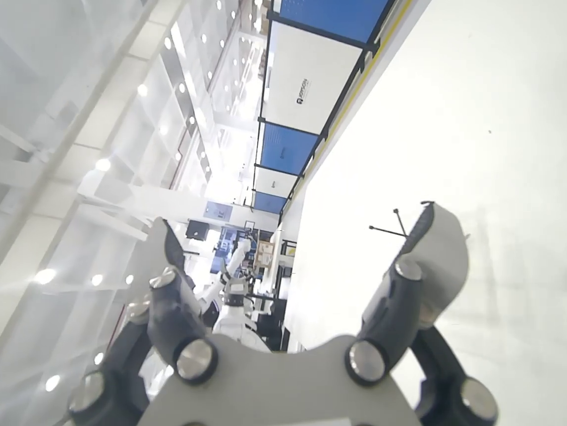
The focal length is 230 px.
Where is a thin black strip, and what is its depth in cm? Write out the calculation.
Position in the image: (272, 16)
Edge pixels: (267, 14), (373, 48)
Size in the image = √((373 - 267)² + (48 - 14)²) = 111 px
Physical size ≈ 107.5 cm
Distance = focal length × physical size / size in the image = 230 × 107.5 / 111 = 222.7 cm
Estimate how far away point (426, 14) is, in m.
0.345
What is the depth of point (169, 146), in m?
6.775
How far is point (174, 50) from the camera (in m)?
5.925
